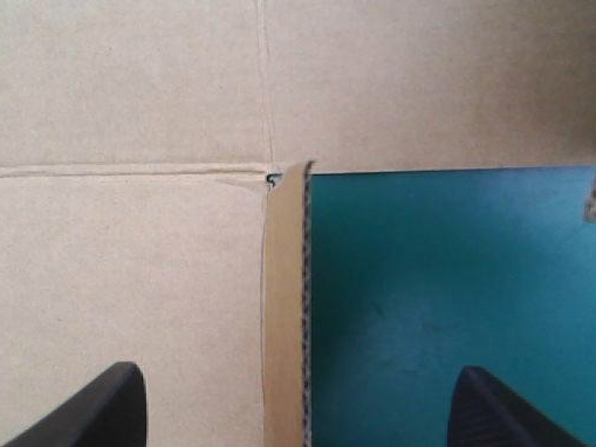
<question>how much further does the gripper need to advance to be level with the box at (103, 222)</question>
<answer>3.5 in</answer>
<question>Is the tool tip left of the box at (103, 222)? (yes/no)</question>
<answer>no</answer>
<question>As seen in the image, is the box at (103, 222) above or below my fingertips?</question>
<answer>above</answer>
